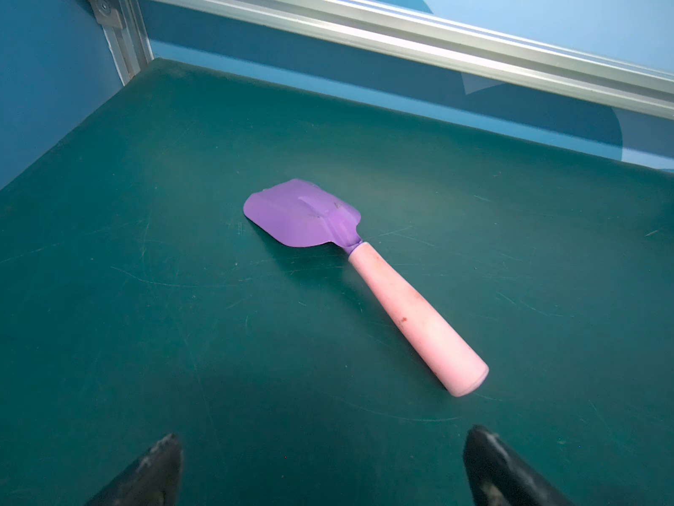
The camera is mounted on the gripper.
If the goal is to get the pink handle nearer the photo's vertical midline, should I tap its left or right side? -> Right
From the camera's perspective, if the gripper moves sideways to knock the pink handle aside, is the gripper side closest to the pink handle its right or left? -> Right
